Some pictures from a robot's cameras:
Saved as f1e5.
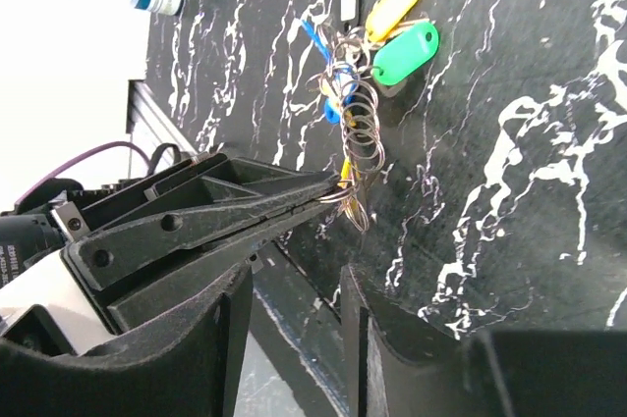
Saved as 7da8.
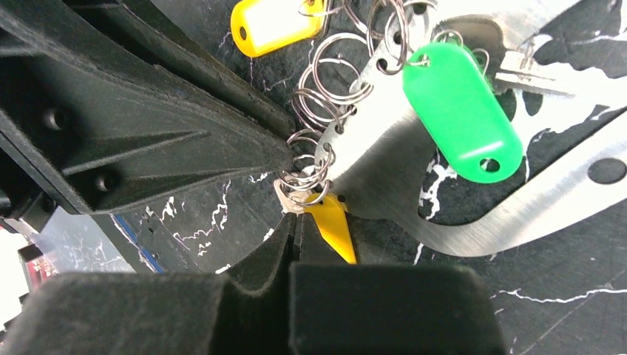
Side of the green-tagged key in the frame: right.
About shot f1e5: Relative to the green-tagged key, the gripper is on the left.
